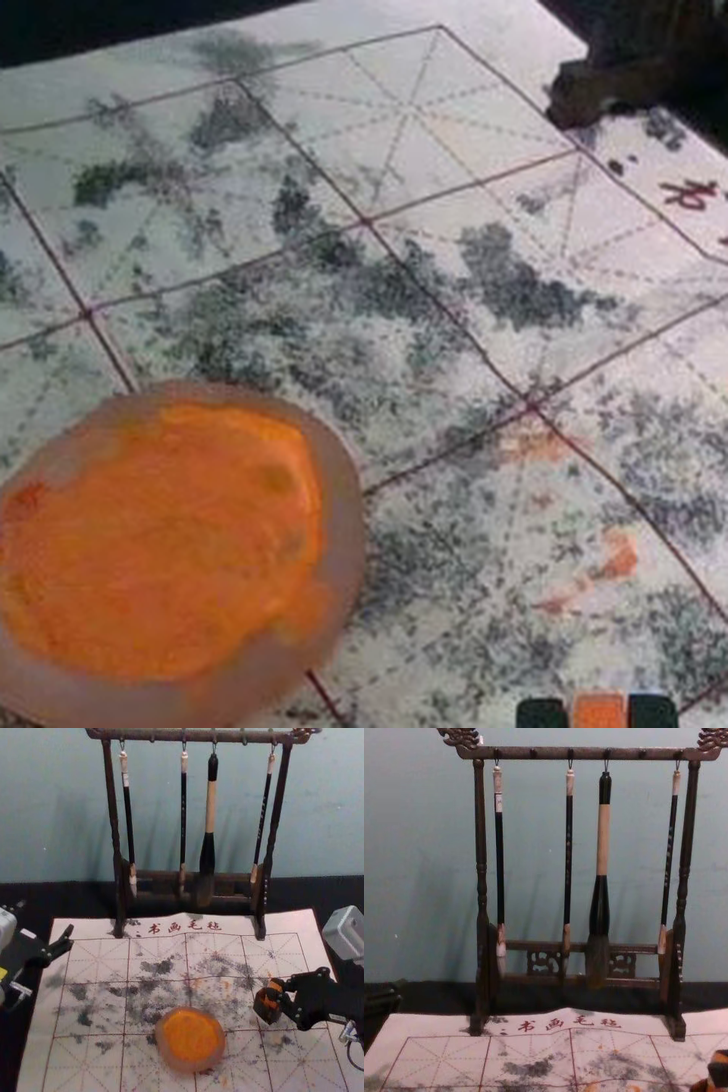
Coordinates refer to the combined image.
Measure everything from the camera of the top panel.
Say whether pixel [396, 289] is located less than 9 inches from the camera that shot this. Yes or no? no
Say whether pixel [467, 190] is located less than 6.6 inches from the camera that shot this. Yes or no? no
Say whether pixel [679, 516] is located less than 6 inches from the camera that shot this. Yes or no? no
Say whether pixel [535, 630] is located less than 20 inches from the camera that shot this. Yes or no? yes
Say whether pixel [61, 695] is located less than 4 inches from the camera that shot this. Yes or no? no
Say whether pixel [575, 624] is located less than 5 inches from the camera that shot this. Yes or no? no
